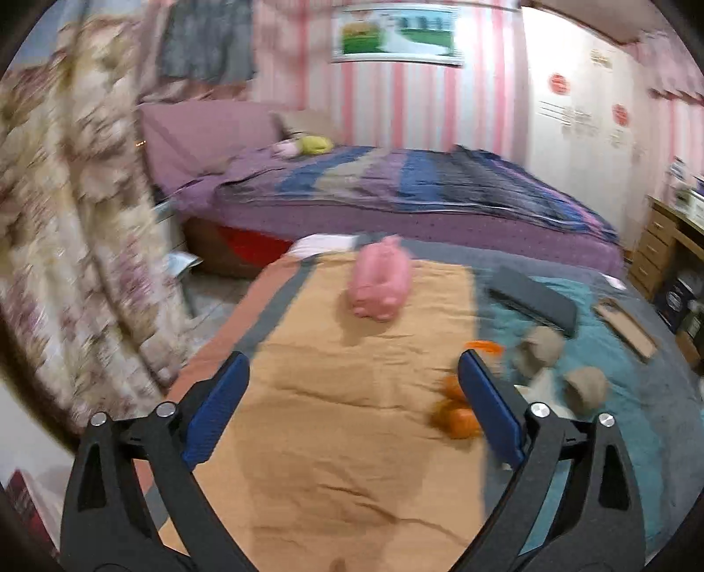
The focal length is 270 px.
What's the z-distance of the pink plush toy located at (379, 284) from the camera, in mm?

I'd say 294 mm.

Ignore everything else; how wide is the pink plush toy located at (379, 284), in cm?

It measures about 6.8 cm.

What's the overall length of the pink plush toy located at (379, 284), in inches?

3.8 in.

